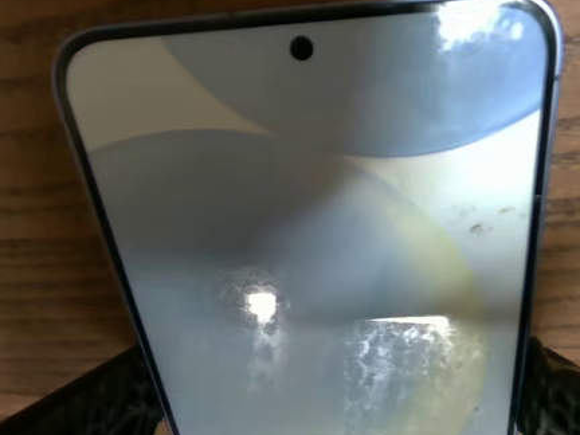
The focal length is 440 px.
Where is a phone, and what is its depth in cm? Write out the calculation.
Pixel: (332, 238)
Edges: (98, 220), (541, 220)
Apparent size = 541 − 98 = 443 px
Real size ≈ 8.0 cm
Distance from the camera = focal length × real size / apparent size = 440 × 8.0 / 443 = 7.9 cm
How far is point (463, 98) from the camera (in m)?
0.069
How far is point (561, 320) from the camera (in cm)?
9.4
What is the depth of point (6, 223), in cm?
8.2
